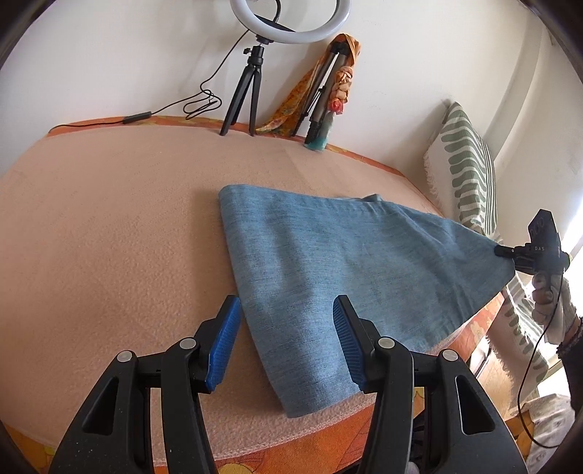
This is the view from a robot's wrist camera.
**Question:** I'm trying to figure out if the tripod @ (255, 73) or the striped green cushion @ (466, 164) is closer to the camera. Which?
**Answer:** The tripod

**Question:** At what distance from the camera does the spot at (396, 105) appear, in millimeters?
**Answer:** Roughly 597 mm

**Question:** What is the distance between the camera and the spot at (237, 140), in millimeters?
**Answer:** Roughly 421 mm

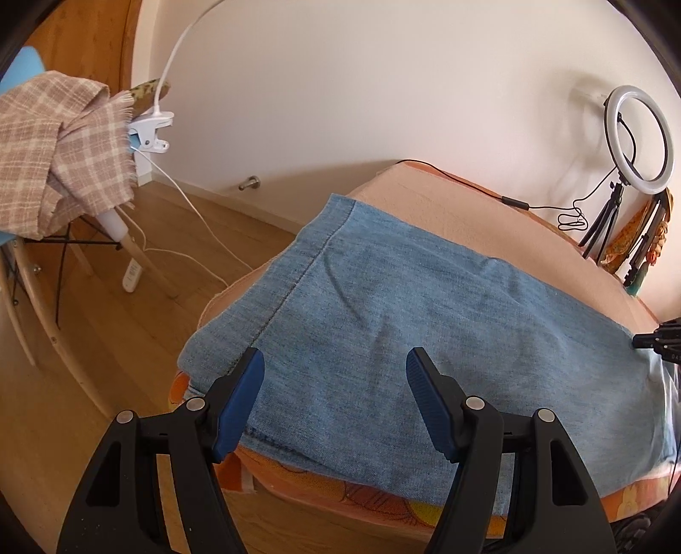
**Question:** I'm trying to figure out if the spot at (541, 256) or the peach blanket @ (447, 200) is closer to the camera. Which?
**Answer:** The spot at (541, 256)

**Question:** At what distance from the camera does the clip lamp @ (149, 132) appear, in millimeters?
**Answer:** Roughly 298 mm

**Question:** What is the distance between the camera and the spot at (369, 148), in millimeters?
**Answer:** Roughly 628 mm

